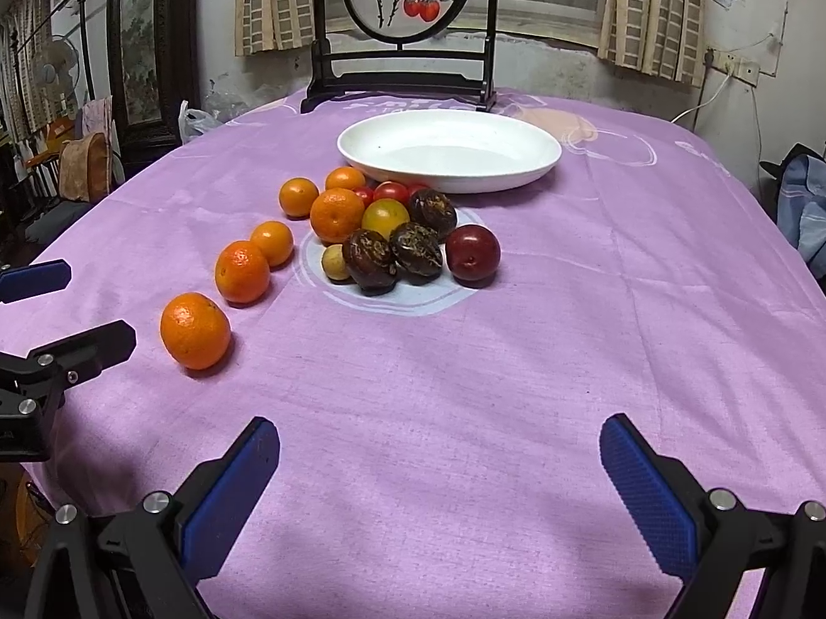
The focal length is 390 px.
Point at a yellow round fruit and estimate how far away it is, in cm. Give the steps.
Position in the image: (332, 263)
Edges: (328, 246), (339, 282)
Apparent size = sqrt((339 - 328)^2 + (282 - 246)^2) = 38 px
Actual size ≈ 2.6 cm
Distance = focal length * actual size / apparent size = 390 * 2.6 / 38 = 26.7 cm
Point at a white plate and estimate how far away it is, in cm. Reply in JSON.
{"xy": [447, 149], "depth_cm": 45.2}
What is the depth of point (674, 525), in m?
0.06
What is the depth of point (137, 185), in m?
0.40
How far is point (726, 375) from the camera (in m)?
0.20
